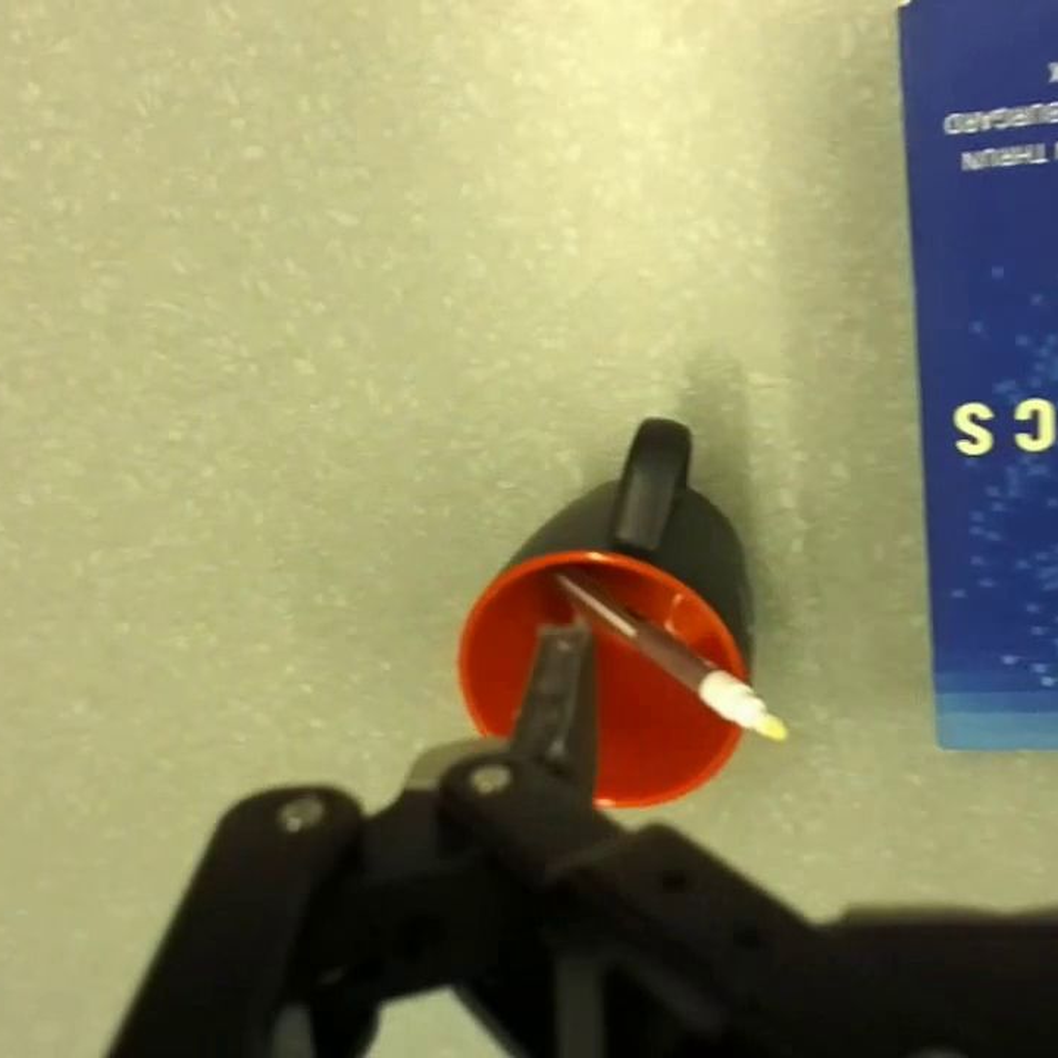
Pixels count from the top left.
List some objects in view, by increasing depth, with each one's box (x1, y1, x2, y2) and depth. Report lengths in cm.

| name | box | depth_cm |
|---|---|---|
| pen | [554, 573, 788, 741] | 29.9 |
| black and orange mug | [458, 419, 752, 807] | 30.9 |

